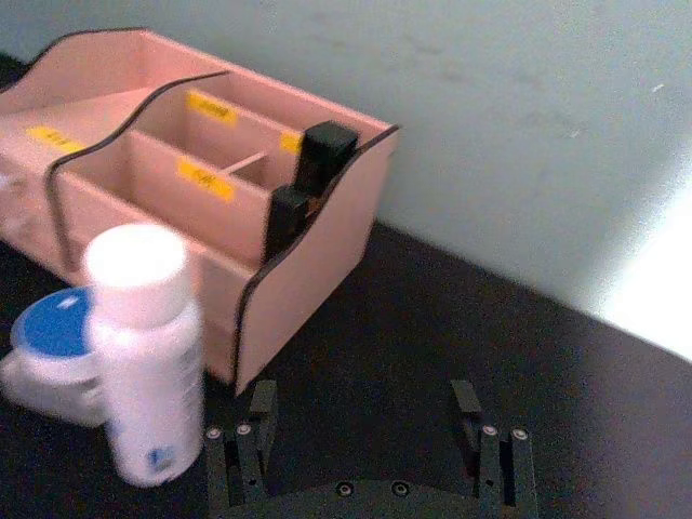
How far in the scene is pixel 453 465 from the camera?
277 millimetres

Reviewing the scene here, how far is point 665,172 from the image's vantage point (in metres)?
0.356

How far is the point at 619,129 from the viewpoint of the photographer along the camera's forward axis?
355 millimetres

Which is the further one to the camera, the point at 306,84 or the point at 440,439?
the point at 306,84

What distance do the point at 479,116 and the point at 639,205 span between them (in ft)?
0.535

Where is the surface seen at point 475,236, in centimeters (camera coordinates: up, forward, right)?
(2.5, 45.8, 14.2)

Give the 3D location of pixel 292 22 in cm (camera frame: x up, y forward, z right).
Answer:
(24.1, 42.9, -5.2)

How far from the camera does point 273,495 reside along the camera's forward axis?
0.795 feet

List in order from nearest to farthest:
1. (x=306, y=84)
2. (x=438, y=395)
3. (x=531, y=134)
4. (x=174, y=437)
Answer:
(x=174, y=437)
(x=438, y=395)
(x=531, y=134)
(x=306, y=84)

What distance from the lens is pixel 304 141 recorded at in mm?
269

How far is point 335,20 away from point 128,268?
0.359m

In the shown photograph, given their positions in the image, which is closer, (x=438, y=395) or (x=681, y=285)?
(x=438, y=395)

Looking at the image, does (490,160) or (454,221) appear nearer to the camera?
(490,160)

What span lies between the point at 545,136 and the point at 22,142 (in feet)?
1.391

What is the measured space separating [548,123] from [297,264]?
26.7 cm

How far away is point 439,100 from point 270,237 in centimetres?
24.1

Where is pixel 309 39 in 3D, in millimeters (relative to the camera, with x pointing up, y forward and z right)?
(224, 431, -34)

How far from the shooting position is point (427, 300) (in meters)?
0.396

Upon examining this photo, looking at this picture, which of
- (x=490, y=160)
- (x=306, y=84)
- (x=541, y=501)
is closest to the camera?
(x=541, y=501)

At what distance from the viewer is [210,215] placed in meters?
0.310

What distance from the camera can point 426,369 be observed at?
33.3cm

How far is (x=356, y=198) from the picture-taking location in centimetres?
31.7

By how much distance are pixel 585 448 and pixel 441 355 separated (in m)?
0.121
